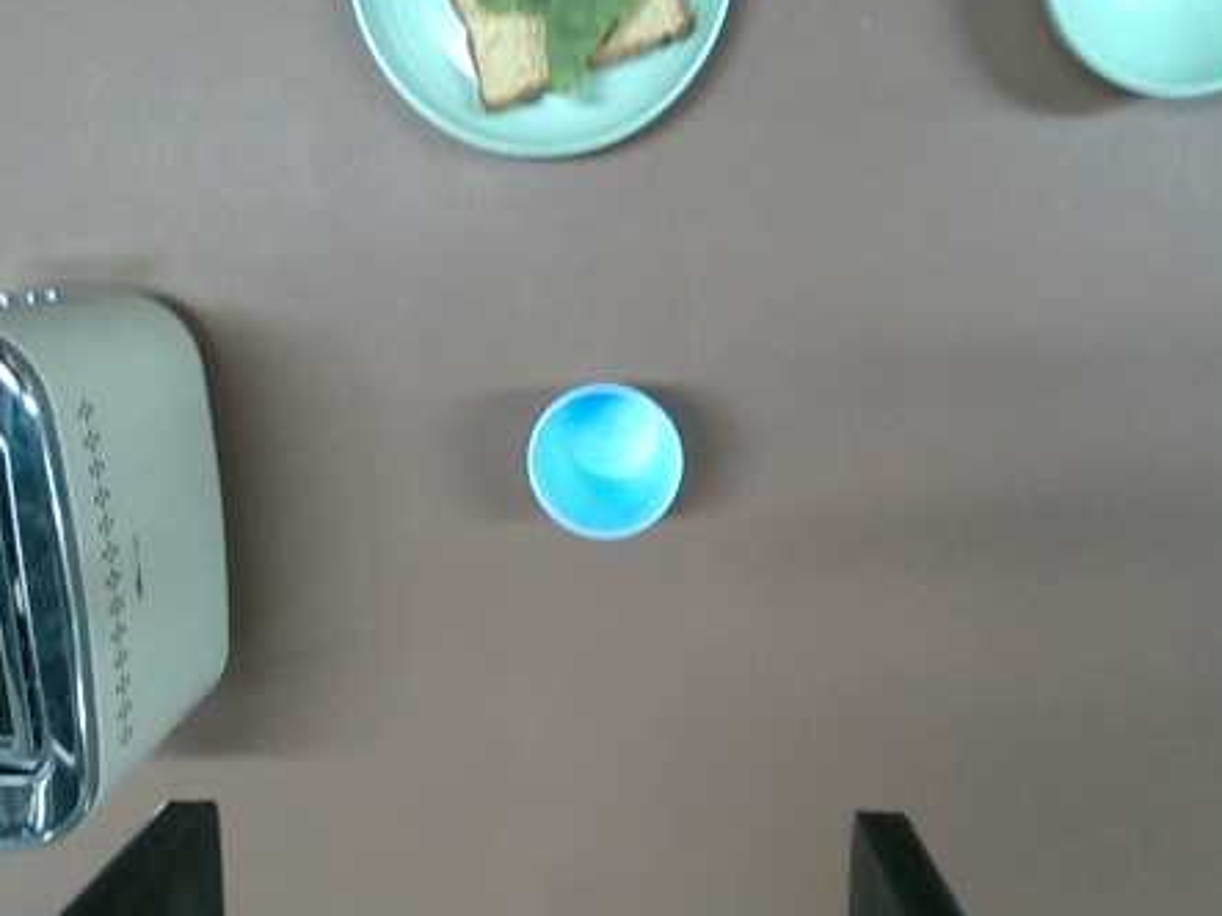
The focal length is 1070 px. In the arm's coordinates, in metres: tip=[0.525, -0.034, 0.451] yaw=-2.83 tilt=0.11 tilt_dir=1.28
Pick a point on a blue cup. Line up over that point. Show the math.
Blue cup: pixel (605, 451)
Spot straight below the gripper: (635, 434)
Offset right in the picture: about -0.017 m
Offset up in the picture: about -0.009 m
Picture right, in the arm's axes = (cos(yaw), sin(yaw)) = (cos(-2.83), sin(-2.83)) = (-0.952, -0.307)
Picture up, in the arm's axes = (-sin(yaw), cos(yaw)) = (0.307, -0.952)
Move = offset right * picture right + offset up * picture up = -0.017 * (-0.952, -0.307) + (-0.009) * (0.307, -0.952) = (0.013, 0.014) m
Goal = tip + move = (0.525, -0.034) + (0.013, 0.014) = (0.538, -0.020) m
Distance to move = sqrt(0.013^2 + 0.014^2) = 0.019 m
Already lined up (within 0.02 m)? 0.019 < 0.02, so yes
